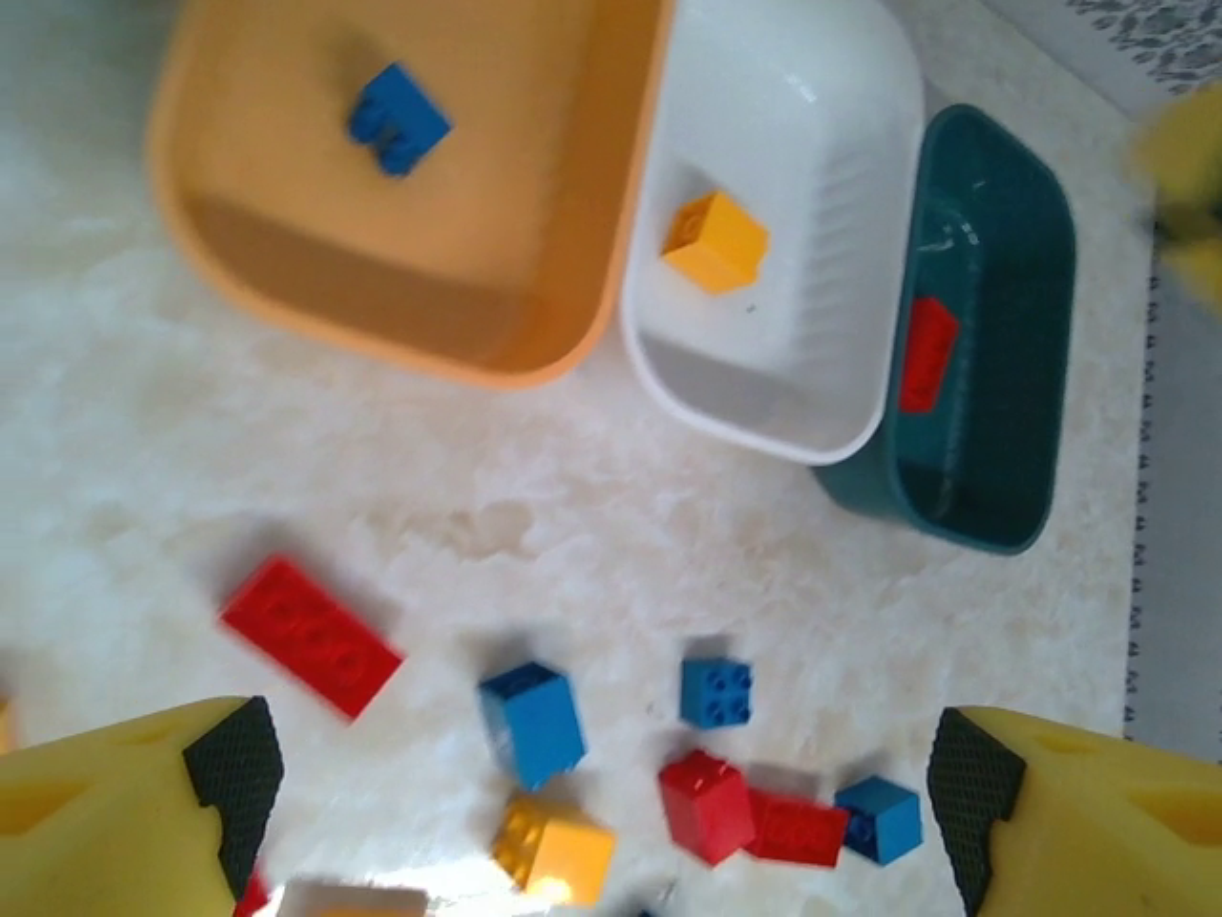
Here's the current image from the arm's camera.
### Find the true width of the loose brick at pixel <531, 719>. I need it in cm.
Somewhere near 3.7cm.

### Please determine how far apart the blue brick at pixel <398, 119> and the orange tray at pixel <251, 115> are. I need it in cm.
~5.8cm

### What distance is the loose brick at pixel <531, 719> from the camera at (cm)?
31.3cm.

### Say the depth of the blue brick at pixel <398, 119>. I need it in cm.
Depth: 28.6cm.

